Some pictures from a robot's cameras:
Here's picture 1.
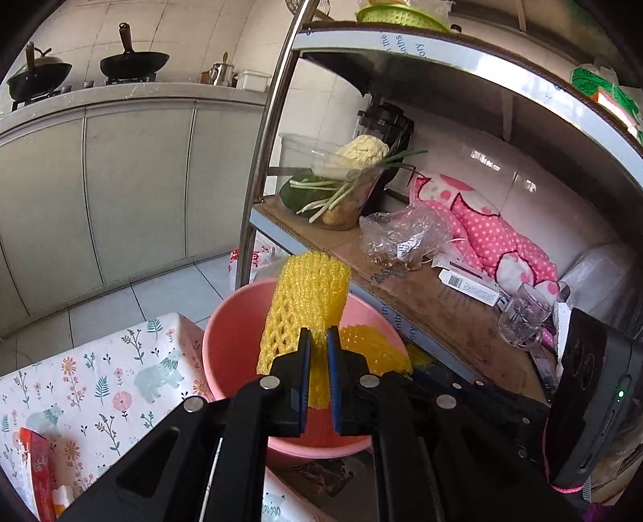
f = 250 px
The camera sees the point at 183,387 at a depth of 19.1 centimetres.
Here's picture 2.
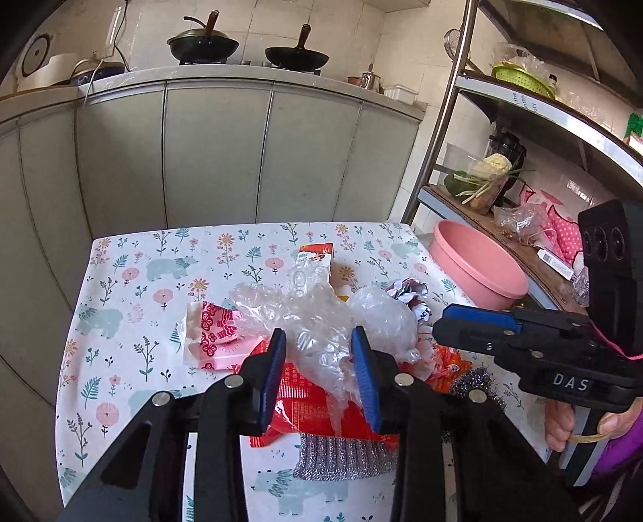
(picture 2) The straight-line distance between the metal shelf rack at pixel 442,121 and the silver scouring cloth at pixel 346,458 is 78.5 centimetres.
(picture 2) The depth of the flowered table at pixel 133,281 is 22.0 centimetres.
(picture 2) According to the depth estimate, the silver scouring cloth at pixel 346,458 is 13.7 centimetres from the camera.
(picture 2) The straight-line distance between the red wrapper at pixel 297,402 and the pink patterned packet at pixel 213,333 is 8.7 centimetres.
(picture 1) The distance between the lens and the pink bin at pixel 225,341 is 24.8 centimetres.
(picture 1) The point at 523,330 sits 30.3 centimetres from the camera.
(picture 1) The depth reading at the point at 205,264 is 106.9 centimetres.
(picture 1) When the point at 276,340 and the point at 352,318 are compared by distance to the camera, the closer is the point at 276,340.
